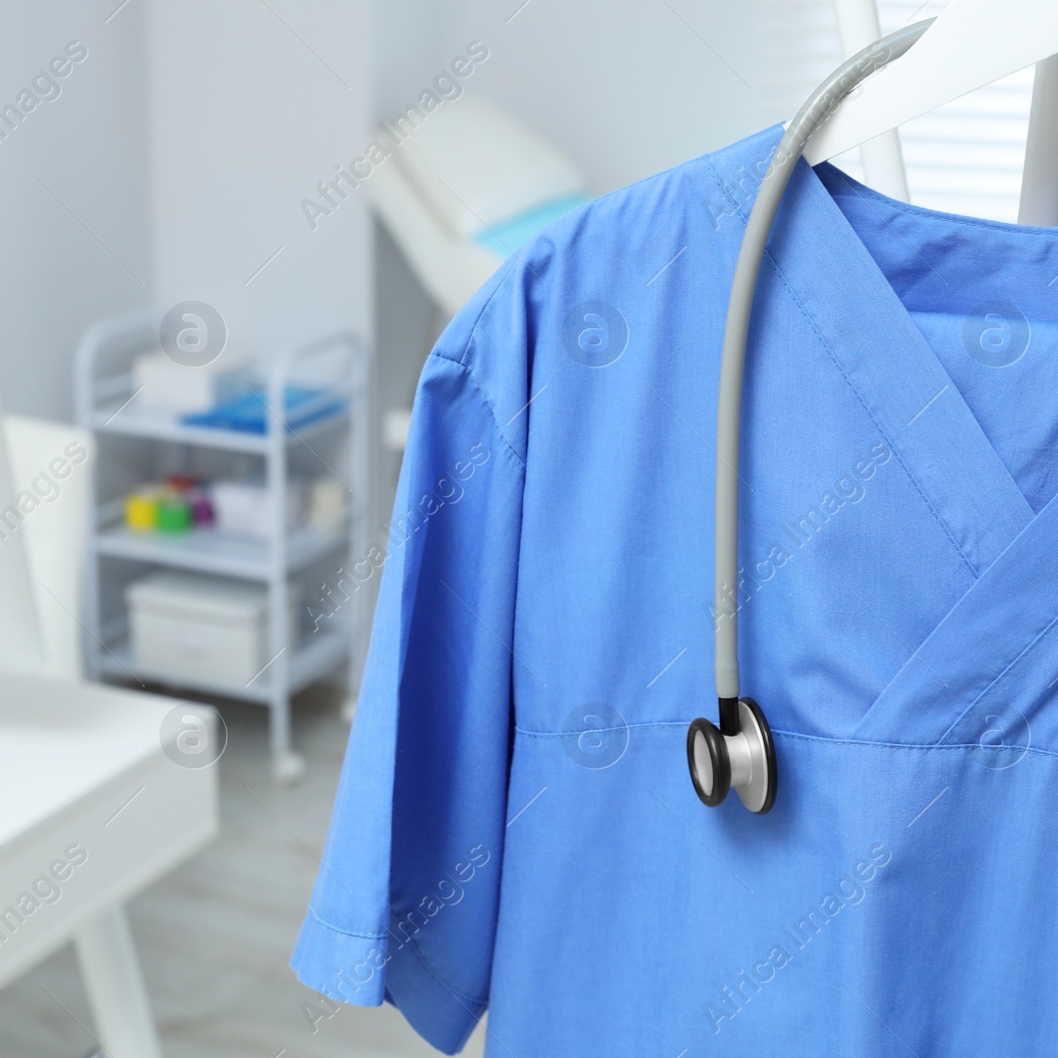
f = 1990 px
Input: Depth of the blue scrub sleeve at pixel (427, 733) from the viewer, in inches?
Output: 35.9
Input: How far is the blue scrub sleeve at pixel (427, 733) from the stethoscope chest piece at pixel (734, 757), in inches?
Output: 6.2
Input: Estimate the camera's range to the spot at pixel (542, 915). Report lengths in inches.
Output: 35.4
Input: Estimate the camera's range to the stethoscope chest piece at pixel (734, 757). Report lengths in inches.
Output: 32.1
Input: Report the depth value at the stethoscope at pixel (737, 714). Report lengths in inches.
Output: 32.3
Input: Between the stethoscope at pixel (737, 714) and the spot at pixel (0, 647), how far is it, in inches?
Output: 19.7
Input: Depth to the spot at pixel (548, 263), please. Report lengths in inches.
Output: 33.4
